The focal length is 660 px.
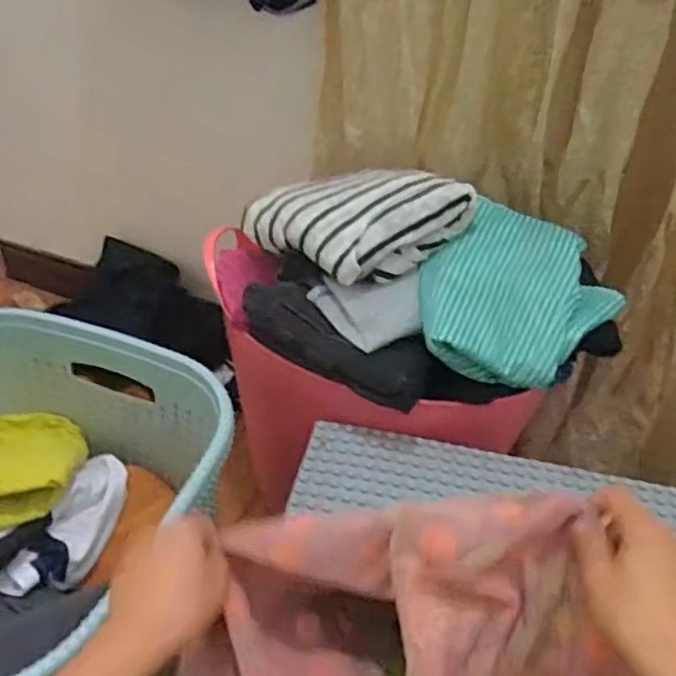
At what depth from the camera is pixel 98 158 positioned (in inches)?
49.46

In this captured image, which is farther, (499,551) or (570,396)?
(570,396)

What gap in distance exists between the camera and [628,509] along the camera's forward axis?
0.43 m

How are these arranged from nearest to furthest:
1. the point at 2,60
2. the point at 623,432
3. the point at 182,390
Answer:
the point at 182,390, the point at 623,432, the point at 2,60

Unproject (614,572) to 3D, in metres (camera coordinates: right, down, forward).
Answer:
(0.167, 0.142, 0.398)

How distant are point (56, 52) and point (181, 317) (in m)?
0.52

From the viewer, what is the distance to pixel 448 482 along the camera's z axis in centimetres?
69.7

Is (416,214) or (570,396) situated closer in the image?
(416,214)

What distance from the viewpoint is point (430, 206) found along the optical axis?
0.72 m

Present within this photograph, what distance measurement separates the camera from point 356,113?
3.003 ft

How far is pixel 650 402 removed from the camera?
874 mm

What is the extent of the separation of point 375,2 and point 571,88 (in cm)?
26.6

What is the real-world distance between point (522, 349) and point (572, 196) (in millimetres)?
243

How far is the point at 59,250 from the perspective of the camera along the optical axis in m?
1.33

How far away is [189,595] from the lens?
438 mm

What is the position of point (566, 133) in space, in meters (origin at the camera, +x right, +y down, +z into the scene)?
(0.273, -0.245, 0.788)

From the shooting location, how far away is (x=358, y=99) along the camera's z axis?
2.960 feet

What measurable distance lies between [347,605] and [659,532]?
10.55 inches

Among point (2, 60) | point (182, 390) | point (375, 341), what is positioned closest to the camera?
point (375, 341)

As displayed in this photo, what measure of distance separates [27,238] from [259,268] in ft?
2.25

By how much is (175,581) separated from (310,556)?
0.11 m

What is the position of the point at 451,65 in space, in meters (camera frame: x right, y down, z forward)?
(0.147, -0.354, 0.856)
